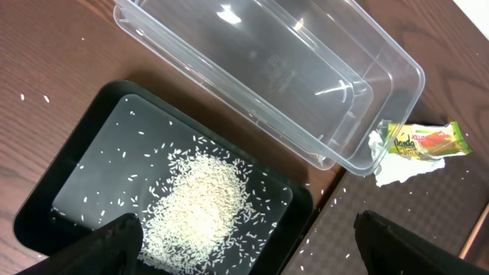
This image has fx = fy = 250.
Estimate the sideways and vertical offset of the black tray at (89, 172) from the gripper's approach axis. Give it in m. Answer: left by 0.175, then down by 0.083
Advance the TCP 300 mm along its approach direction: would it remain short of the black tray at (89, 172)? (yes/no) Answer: no
